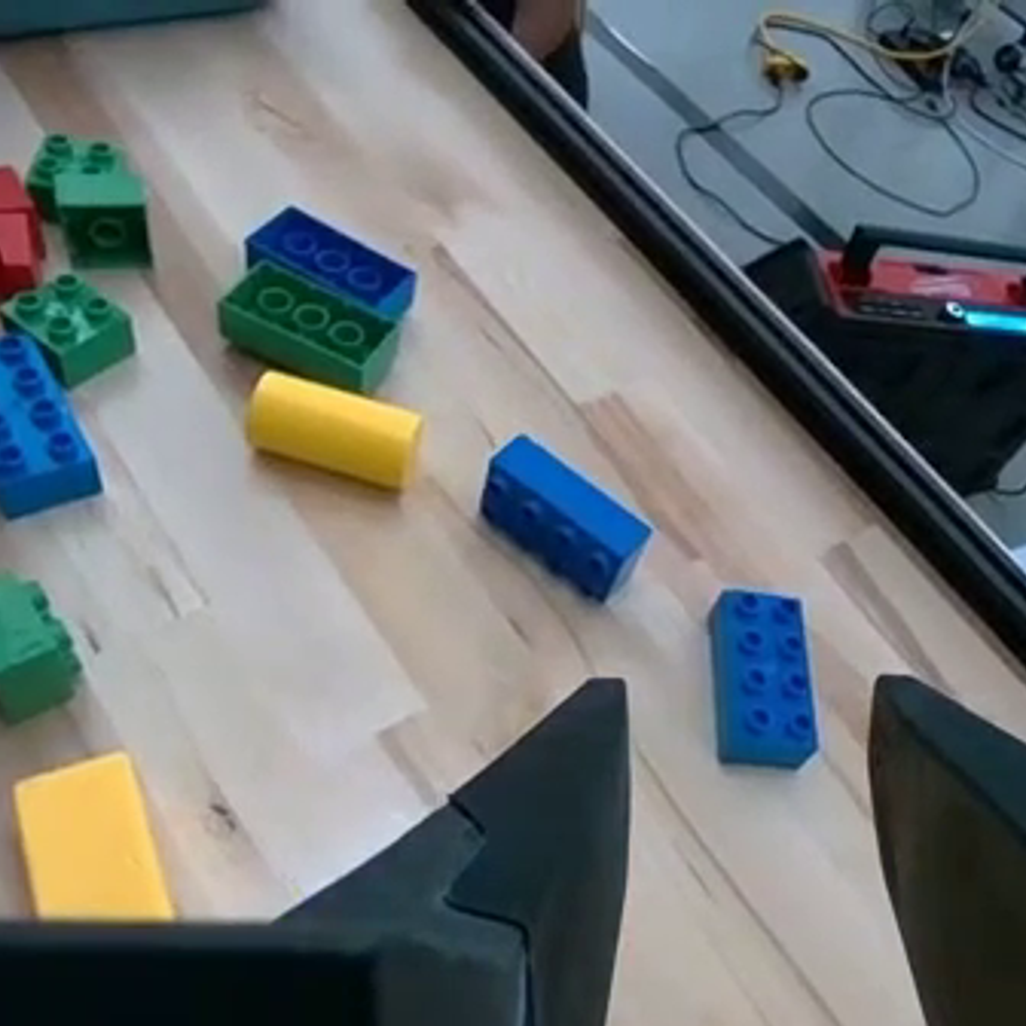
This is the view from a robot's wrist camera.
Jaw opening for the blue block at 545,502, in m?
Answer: 0.037 m.
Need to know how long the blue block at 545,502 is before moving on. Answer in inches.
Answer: 2.6 in.
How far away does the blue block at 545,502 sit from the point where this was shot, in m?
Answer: 0.369 m.
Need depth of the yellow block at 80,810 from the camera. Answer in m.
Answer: 0.266 m.
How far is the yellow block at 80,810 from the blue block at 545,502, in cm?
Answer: 17.8 cm.
